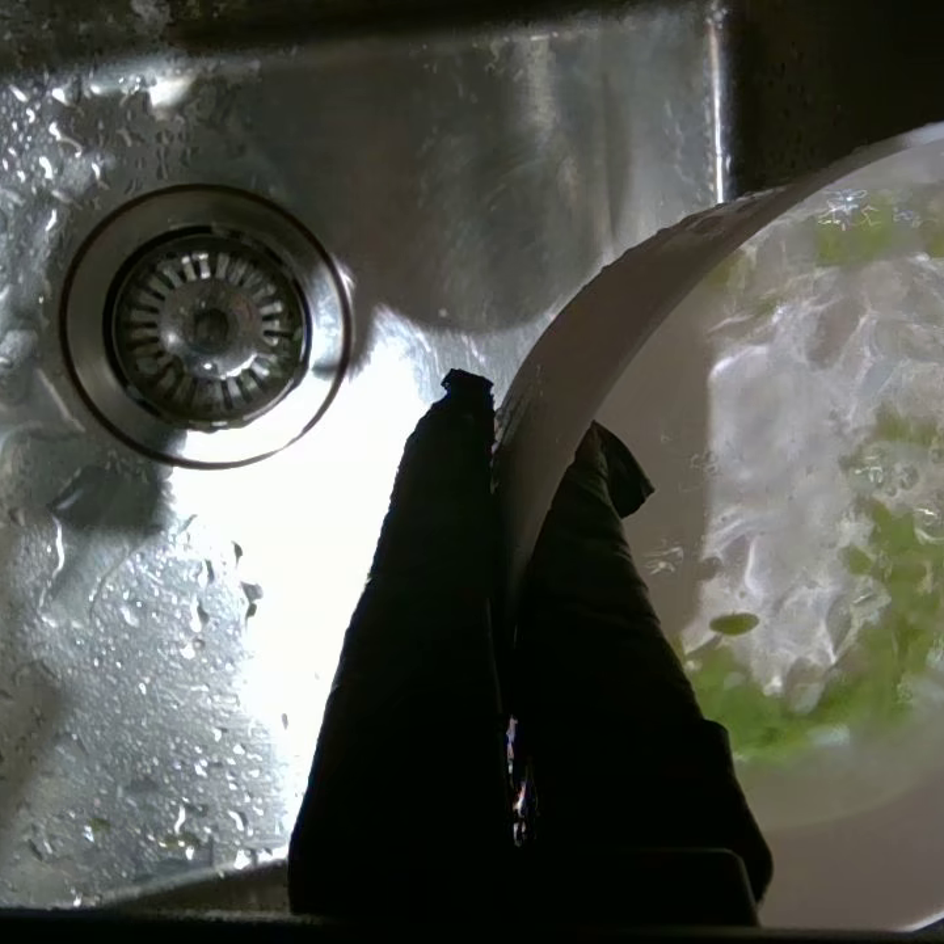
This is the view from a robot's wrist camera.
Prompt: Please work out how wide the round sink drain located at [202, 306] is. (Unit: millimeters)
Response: Close to 120 mm.

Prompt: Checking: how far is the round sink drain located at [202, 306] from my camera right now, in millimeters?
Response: 370 mm.

